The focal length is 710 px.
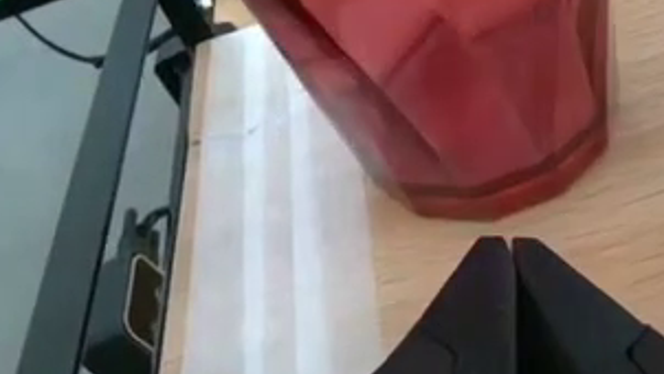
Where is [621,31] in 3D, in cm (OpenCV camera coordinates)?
(7.1, -3.8, 16.6)

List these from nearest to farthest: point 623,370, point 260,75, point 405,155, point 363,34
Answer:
point 623,370, point 363,34, point 405,155, point 260,75

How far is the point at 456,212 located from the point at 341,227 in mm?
29

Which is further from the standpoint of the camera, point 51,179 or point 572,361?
point 51,179

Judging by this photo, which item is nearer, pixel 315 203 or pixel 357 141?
pixel 357 141

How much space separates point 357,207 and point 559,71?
0.207 feet

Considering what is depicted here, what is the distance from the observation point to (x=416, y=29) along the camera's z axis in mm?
113

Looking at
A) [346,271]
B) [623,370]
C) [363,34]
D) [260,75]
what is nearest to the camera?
[623,370]

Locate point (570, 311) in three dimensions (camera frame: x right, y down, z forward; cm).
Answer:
(2.7, 1.4, 7.8)

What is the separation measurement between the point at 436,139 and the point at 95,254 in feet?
0.225

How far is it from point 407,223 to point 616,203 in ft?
0.150

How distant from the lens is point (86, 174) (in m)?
0.164

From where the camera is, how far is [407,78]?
4.74 inches

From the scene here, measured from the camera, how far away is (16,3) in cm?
68.9

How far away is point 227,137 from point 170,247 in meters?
0.035

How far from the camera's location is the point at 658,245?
0.418 ft

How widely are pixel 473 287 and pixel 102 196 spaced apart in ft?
0.313

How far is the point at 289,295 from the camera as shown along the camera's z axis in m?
0.163

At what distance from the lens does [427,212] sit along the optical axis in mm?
155

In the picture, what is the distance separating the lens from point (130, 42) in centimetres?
19.5

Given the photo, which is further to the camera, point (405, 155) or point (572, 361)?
point (405, 155)

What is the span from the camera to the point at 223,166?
201 mm

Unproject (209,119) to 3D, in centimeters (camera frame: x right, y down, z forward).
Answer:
(-3.4, -2.0, 21.6)
